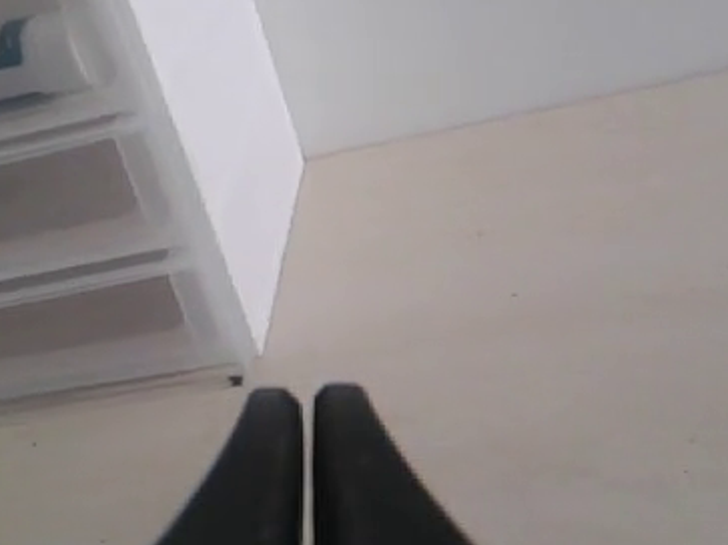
Input: Distance of the spot at (526,307) relative to the spot at (165,383)?
(1) 18.9 cm
(2) 28.4 cm
Output: 1
Input: Is the spot at (464,283) at less than 29 cm from the camera?
(1) No
(2) Yes
Output: 1
Input: The spot at (19,477) — depth?
(1) 48.7 cm
(2) 71.9 cm
Output: 1
